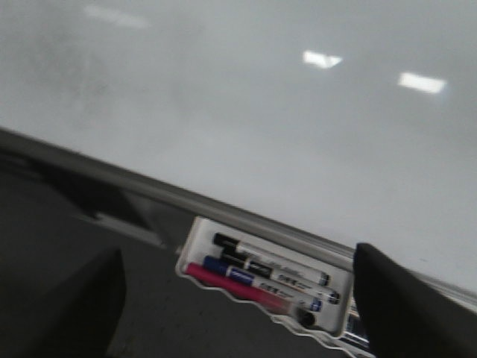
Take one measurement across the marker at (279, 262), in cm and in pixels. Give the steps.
Actual size: about 14.6 cm
Edge pixels: (213, 237), (328, 281)
Size in pixels = sqrt((328 - 213)^2 + (281 - 237)^2) = 123 px
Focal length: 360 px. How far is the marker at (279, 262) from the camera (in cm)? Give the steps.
Depth = focal length * actual size / size in pixels = 360 * 14.6 / 123 = 42.7 cm
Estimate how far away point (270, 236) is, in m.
0.296
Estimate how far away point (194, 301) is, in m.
1.068
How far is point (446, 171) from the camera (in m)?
0.239
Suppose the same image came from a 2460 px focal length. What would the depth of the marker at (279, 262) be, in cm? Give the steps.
Depth = focal length * actual size / size in pixels = 2460 * 14.6 / 123 = 292.0 cm
